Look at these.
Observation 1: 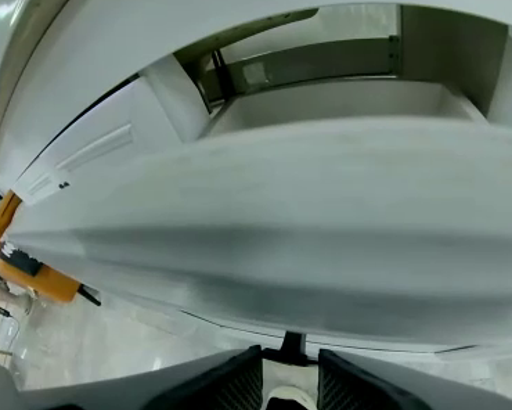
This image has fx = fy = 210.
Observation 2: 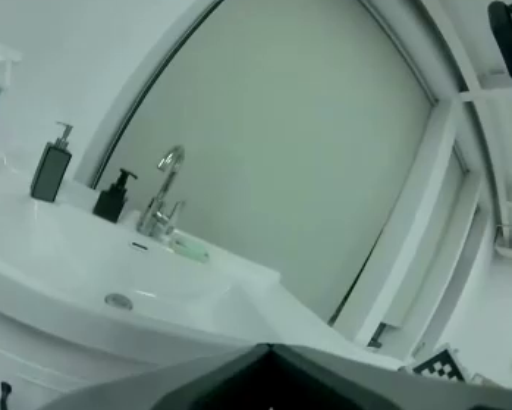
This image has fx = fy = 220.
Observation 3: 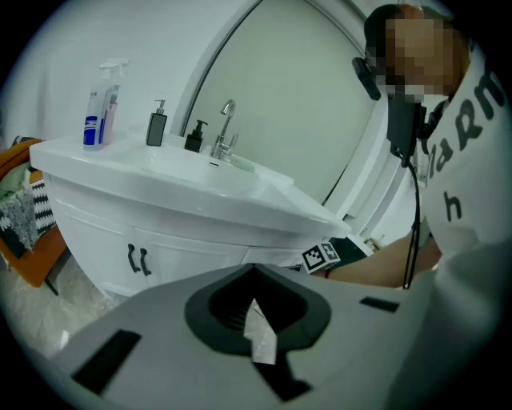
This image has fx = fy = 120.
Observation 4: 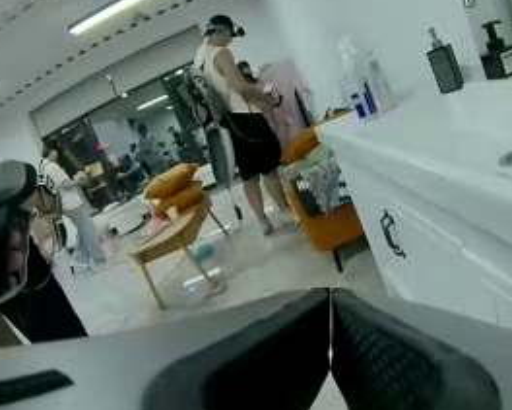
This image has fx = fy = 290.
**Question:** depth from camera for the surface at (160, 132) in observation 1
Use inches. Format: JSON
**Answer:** {"estimate_in": 7.7}

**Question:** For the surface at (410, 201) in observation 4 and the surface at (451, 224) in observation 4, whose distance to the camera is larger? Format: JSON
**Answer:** {"estimate": "surface at (410, 201) in observation 4"}

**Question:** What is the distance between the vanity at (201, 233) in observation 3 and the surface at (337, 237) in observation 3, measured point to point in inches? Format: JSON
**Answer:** {"estimate_in": 17.5}

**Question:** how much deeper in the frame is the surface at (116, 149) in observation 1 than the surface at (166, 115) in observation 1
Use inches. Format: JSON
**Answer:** {"estimate_in": 1.8}

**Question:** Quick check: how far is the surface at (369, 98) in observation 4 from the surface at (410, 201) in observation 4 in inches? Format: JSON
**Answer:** {"estimate_in": 15.7}

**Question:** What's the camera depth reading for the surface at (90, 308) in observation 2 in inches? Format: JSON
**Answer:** {"estimate_in": 7.2}

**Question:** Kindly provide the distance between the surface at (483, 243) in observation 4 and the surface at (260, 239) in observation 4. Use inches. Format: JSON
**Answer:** {"estimate_in": 79.3}

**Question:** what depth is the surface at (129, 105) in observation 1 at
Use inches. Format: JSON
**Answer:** {"estimate_in": 7.1}

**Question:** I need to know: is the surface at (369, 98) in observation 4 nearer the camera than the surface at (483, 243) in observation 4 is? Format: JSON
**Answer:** {"estimate": false}

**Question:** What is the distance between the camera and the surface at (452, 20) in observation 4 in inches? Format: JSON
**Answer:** {"estimate_in": 24.4}

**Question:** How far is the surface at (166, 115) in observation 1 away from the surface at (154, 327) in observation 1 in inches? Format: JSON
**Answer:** {"estimate_in": 32.8}

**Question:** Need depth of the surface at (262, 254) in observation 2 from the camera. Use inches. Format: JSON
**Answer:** {"estimate_in": 41.7}

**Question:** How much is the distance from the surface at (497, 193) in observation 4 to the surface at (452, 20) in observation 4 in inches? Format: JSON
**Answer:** {"estimate_in": 31.2}

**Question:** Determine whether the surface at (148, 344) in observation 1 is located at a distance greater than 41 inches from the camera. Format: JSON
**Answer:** {"estimate": false}

